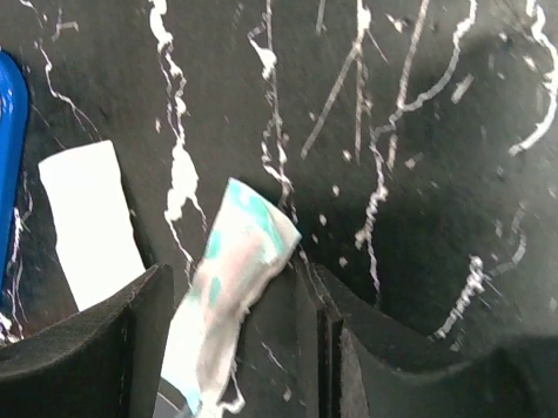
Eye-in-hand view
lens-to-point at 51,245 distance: 199 mm
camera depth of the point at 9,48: 183 mm
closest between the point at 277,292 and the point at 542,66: the point at 542,66
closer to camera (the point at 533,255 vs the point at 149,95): the point at 533,255
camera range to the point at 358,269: 146 mm
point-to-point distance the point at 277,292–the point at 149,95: 83 mm
